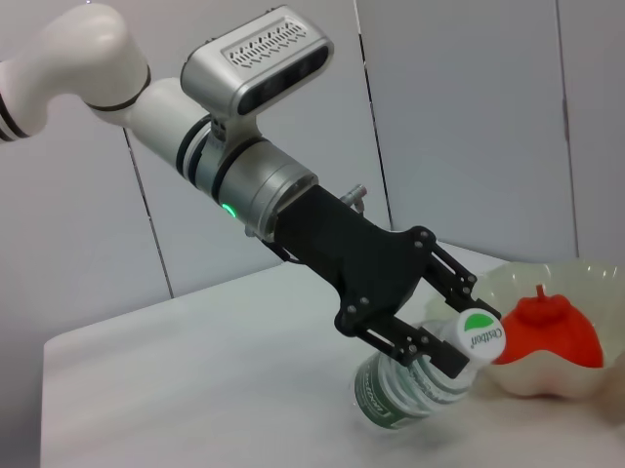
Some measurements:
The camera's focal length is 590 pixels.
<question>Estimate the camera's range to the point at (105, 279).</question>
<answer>Roughly 0.895 m.</answer>
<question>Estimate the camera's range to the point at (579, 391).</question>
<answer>Roughly 0.458 m.</answer>
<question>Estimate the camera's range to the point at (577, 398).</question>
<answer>Roughly 0.472 m.</answer>
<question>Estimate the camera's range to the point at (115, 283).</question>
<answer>Roughly 0.902 m.</answer>
